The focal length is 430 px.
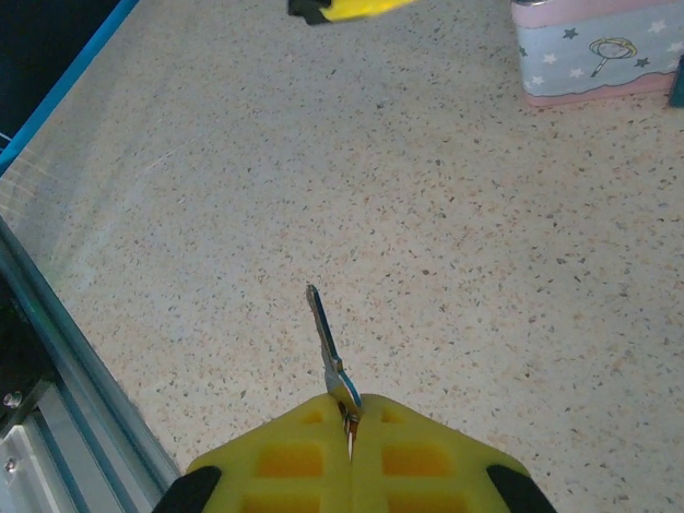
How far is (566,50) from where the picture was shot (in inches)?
8.50

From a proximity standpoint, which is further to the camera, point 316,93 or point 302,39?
point 302,39

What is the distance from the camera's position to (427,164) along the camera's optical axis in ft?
0.905

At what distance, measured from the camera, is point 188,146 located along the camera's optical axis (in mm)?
395

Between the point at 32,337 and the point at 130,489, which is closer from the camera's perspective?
the point at 130,489

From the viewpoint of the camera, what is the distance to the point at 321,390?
24.7 cm

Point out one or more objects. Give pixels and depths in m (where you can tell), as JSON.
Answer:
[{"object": "key", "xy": [326, 349]}, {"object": "tin box", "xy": [594, 49], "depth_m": 0.212}]

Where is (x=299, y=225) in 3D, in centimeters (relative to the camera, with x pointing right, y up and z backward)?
(-3.0, 2.2, -30.3)

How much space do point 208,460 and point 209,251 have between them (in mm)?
279

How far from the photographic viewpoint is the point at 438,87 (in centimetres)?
29.6

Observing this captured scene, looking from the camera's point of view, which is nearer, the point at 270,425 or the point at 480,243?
the point at 270,425

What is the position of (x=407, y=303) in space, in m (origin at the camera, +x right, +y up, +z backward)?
(0.037, -0.027, -0.246)

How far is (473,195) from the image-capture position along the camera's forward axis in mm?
254

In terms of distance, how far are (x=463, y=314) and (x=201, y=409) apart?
179mm

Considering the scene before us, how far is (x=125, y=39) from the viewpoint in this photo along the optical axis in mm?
544

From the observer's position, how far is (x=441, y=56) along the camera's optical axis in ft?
1.002

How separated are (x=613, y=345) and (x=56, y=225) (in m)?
0.496

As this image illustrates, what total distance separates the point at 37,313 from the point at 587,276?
45.0cm
